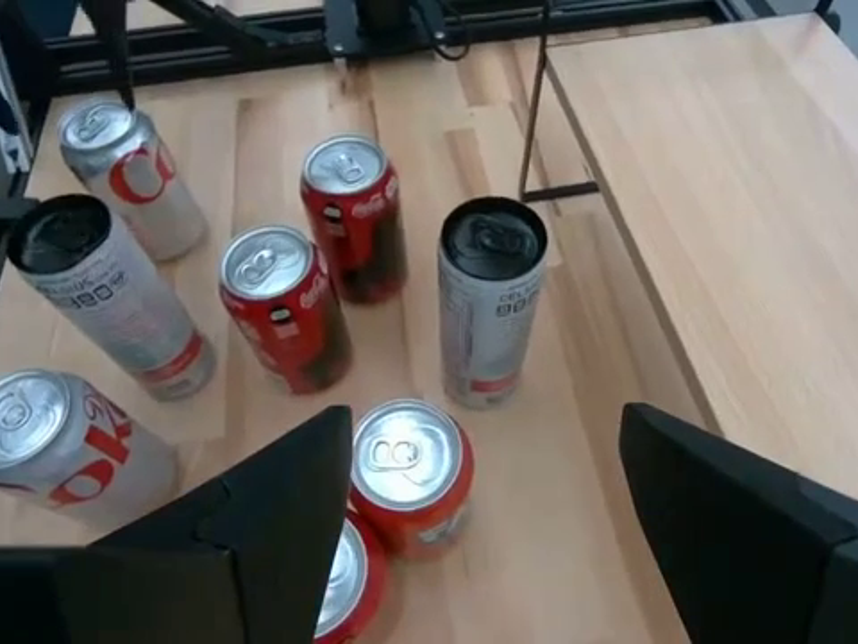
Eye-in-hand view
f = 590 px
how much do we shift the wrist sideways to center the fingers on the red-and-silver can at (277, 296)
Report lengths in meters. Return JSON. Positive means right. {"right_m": -0.100}
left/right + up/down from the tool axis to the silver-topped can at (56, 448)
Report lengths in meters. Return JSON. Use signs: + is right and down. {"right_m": -0.200, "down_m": 0.102}
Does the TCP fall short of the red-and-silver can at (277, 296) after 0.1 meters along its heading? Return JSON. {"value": true}
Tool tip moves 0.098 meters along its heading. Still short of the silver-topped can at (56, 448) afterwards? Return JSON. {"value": true}
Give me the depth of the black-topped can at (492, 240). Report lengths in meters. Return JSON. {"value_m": 0.299}
